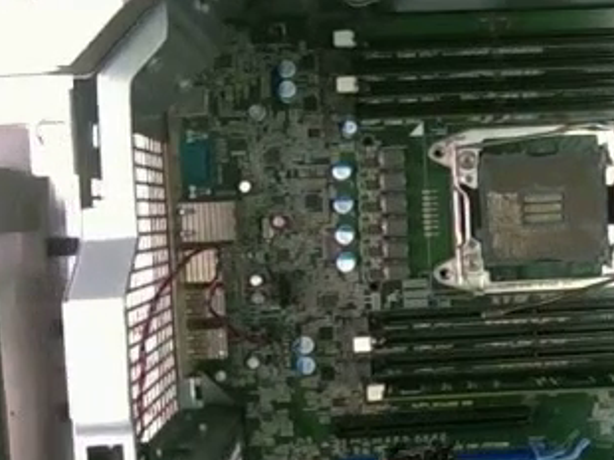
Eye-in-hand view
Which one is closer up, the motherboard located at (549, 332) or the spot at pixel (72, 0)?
The spot at pixel (72, 0).

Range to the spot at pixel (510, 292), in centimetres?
35.1 centimetres.

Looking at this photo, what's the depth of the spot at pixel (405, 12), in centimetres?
34.7 centimetres.

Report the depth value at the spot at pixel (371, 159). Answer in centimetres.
35.5 centimetres.

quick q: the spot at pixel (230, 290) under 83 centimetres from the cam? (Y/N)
Y.

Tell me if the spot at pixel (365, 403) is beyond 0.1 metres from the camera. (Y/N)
Y.

